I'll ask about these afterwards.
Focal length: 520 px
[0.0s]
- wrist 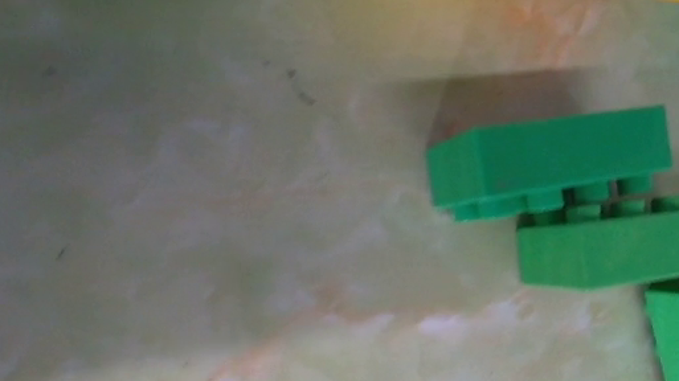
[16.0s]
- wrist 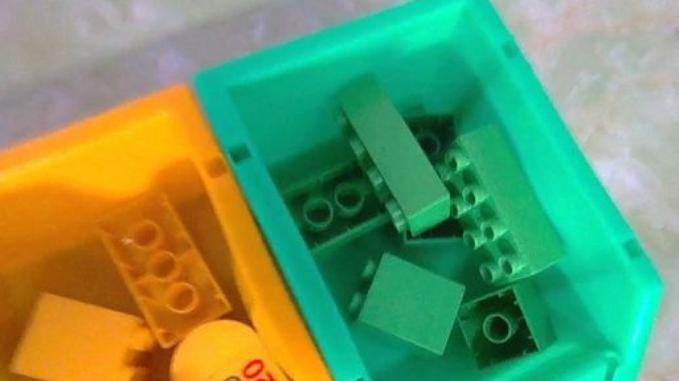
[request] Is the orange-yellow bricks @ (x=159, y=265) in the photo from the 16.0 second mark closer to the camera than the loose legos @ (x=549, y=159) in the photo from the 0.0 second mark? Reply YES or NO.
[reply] NO
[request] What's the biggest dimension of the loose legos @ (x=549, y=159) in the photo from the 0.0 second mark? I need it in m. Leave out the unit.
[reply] 0.07
